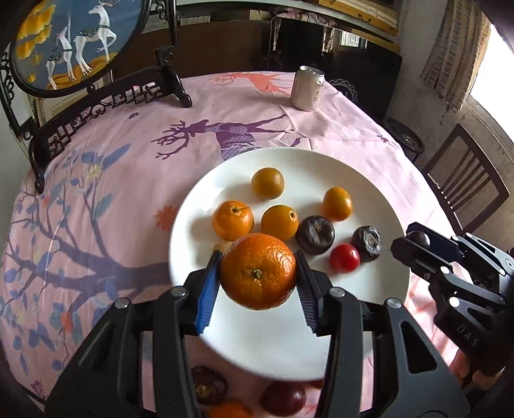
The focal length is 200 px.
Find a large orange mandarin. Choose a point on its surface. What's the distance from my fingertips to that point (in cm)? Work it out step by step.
Where the fingertips would meet: at (256, 255), depth ≈ 13.1 cm
Large orange mandarin: at (257, 269), depth ≈ 9.5 cm
Forward = object depth - fingertip depth = 9.5 - 13.1 = -3.6 cm
Right of the fingertips ≈ 0.1 cm
Down from the fingertips ≈ -0.2 cm
Distance = √(forward² + right² + down²) = √((-3.6)² + 0.1² + (-0.2)²) = 3.6 cm
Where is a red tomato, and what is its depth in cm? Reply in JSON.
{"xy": [345, 258], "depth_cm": 16.9}
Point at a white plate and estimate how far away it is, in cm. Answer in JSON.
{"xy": [272, 343], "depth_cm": 14.2}
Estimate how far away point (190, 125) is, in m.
0.311
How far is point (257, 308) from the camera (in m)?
0.095
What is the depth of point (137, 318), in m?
0.062
